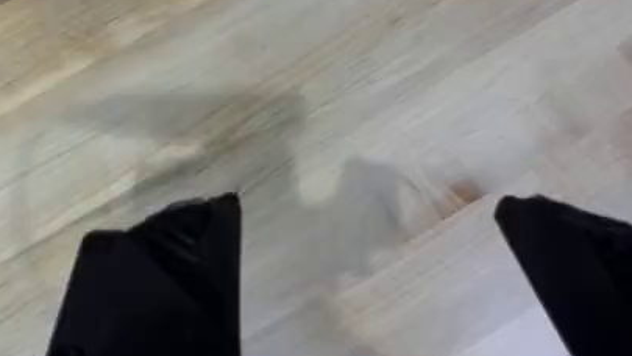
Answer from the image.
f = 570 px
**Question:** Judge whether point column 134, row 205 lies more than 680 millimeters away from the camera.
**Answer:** Nope.

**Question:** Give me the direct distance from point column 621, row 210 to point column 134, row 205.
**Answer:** 365 millimeters.

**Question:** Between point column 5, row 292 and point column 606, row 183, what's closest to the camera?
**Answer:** Point column 5, row 292.

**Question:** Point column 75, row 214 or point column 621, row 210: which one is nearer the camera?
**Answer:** Point column 75, row 214.

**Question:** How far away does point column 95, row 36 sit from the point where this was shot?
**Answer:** 392 millimeters.

